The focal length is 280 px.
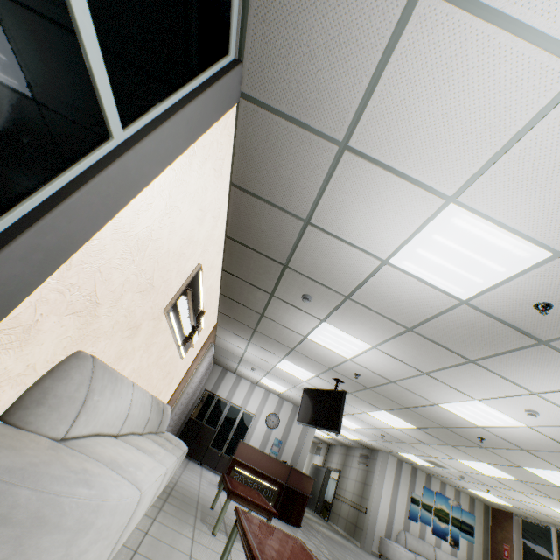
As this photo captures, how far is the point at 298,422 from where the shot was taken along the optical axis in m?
6.86

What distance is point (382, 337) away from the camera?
4.51 m

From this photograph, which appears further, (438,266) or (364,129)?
(438,266)

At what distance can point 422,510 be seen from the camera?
36.1 ft

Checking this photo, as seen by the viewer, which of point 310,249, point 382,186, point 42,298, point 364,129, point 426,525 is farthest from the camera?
point 426,525

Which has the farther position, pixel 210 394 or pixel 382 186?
pixel 210 394

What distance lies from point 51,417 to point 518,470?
378 inches

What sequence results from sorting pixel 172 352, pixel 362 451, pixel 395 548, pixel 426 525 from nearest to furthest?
pixel 172 352
pixel 395 548
pixel 426 525
pixel 362 451

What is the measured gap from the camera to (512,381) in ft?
13.2

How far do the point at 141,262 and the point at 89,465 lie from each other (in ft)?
4.41

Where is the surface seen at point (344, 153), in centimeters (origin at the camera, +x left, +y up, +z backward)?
(-55, 108, -239)

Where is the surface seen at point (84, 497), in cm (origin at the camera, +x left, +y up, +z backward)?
(87, -97, -125)

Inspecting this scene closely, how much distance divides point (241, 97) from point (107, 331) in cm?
223

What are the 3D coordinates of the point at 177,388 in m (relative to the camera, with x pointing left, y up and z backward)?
(2.37, -2.49, -6.46)

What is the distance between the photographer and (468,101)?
1.79 meters

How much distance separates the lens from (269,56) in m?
2.05

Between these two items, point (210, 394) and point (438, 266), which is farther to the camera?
point (210, 394)

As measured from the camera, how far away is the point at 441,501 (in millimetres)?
11289

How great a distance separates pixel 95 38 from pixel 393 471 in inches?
574

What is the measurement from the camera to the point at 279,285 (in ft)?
15.0

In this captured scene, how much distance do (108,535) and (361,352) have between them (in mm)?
4559

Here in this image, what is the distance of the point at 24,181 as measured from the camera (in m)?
1.16

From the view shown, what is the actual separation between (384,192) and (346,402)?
740cm
